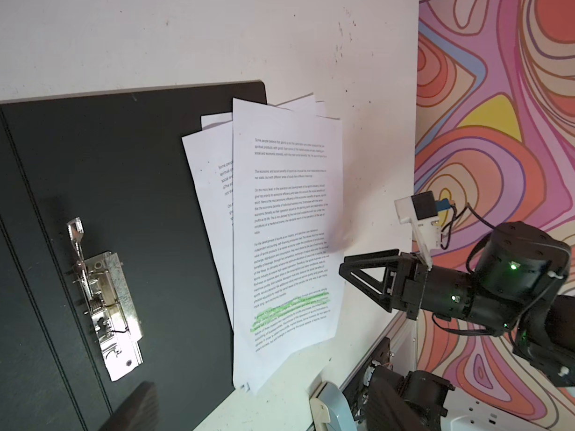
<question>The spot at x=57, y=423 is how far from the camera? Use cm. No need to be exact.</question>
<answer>21 centimetres</answer>
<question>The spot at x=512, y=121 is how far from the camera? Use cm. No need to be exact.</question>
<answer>67 centimetres</answer>
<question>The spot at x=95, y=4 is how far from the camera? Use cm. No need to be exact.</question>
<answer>21 centimetres</answer>
